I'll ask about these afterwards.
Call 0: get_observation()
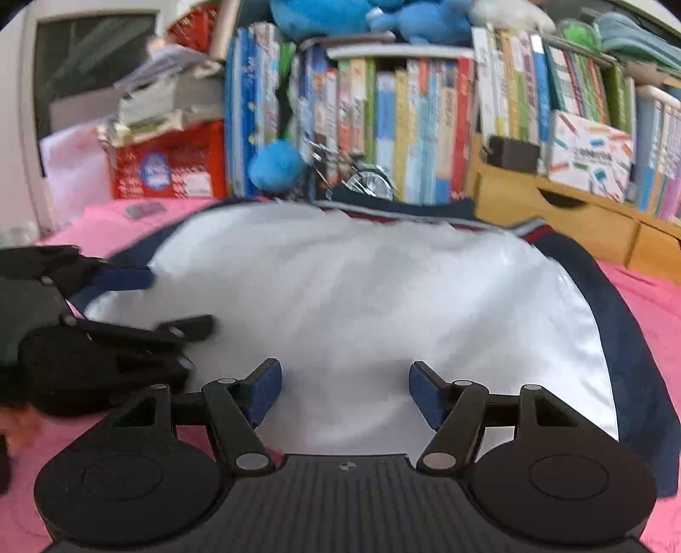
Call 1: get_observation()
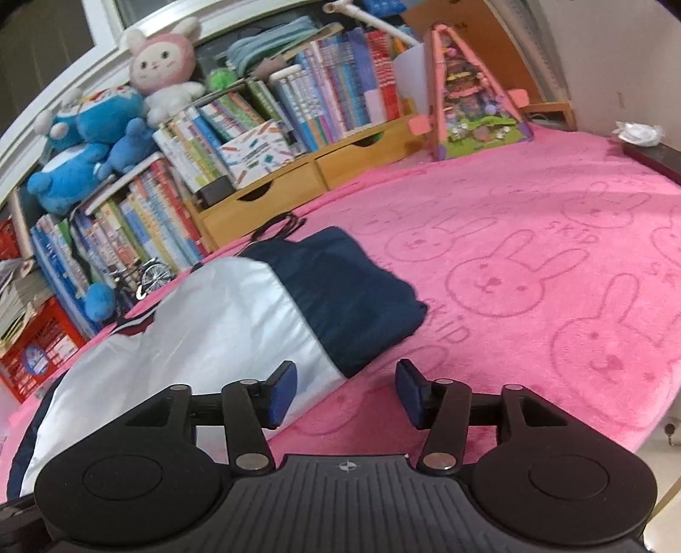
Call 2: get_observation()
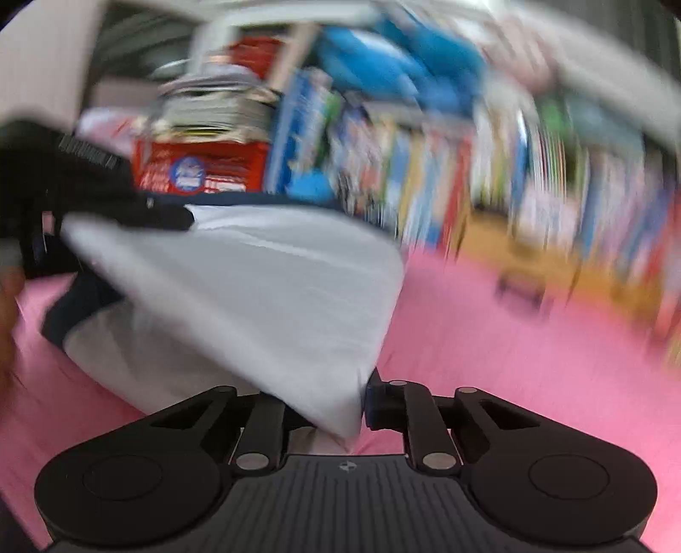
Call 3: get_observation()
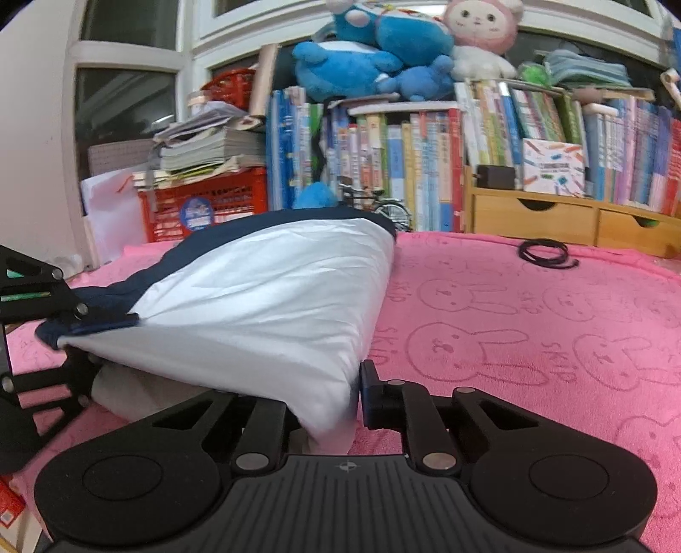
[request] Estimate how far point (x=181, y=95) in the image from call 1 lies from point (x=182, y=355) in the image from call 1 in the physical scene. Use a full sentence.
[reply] The real-world distance between point (x=182, y=355) in the image from call 1 and point (x=181, y=95) in the image from call 1 is approximately 0.60m.
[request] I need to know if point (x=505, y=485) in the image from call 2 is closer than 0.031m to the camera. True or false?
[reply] false
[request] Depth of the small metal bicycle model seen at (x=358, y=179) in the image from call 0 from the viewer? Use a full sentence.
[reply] The small metal bicycle model seen at (x=358, y=179) in the image from call 0 is at a depth of 0.43m.
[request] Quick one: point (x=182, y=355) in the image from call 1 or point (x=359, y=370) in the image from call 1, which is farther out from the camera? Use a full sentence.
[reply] Of point (x=359, y=370) in the image from call 1 and point (x=182, y=355) in the image from call 1, the one with the larger depth is point (x=182, y=355) in the image from call 1.
